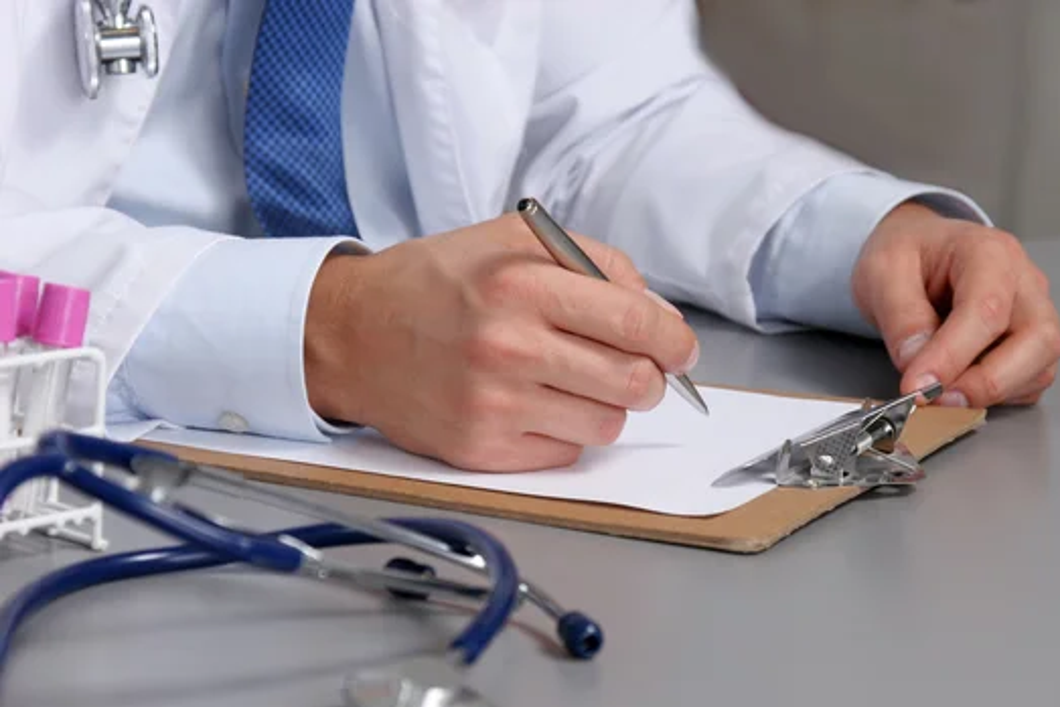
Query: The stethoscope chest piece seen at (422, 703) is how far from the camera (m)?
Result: 0.710
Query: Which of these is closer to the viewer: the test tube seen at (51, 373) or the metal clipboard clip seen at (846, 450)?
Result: test tube
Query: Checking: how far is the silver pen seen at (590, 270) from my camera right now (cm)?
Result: 94.6
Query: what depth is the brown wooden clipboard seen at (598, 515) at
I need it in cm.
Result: 87.9
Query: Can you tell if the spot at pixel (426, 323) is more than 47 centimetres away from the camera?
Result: yes
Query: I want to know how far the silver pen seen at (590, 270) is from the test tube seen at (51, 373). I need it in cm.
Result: 23.0
